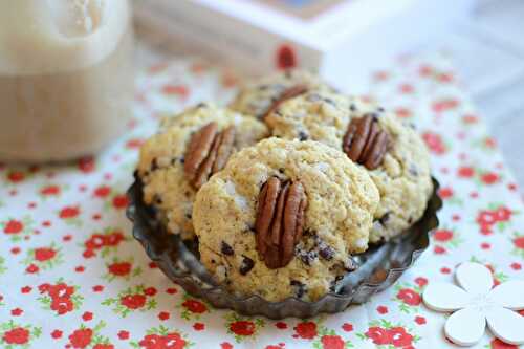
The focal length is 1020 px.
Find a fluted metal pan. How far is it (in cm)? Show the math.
Location: (218, 296)
Edges: (146, 252), (407, 267)
Apparent size = sqrt((407 - 146)^2 + (267 - 252)^2) = 261 px
Physical size: about 9.6 cm
Depth = focal length * physical size / apparent size = 1020 * 9.6 / 261 = 37.5 cm
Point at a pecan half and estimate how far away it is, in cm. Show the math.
Location: (279, 221)
Edges: (273, 268), (284, 182)
Apparent size = sqrt((284 - 273)^2 + (268 - 182)^2) = 87 px
Physical size: about 2.9 cm
Depth = focal length * physical size / apparent size = 1020 * 2.9 / 87 = 34.0 cm
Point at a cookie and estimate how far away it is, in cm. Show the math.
Location: (285, 218)
Edges: (199, 247), (375, 189)
Apparent size = sqrt((375 - 199)^2 + (247 - 189)^2) = 185 px
Physical size: about 6.3 cm
Depth = focal length * physical size / apparent size = 1020 * 6.3 / 185 = 34.7 cm
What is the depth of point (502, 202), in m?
0.414
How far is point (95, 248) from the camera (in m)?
0.387
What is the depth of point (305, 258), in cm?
34.1
